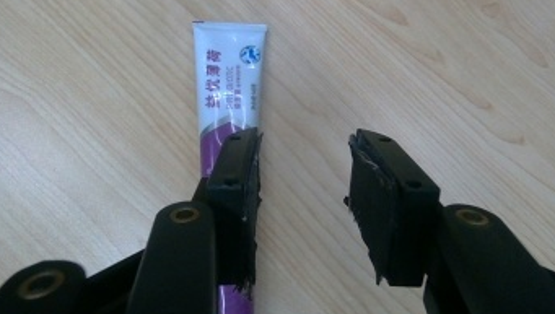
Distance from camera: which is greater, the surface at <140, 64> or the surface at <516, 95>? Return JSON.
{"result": "surface at <516, 95>"}

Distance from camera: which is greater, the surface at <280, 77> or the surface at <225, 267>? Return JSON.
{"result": "surface at <280, 77>"}

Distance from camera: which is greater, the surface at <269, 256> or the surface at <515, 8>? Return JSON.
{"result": "surface at <515, 8>"}

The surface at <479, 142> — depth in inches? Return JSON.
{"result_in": 9.6}

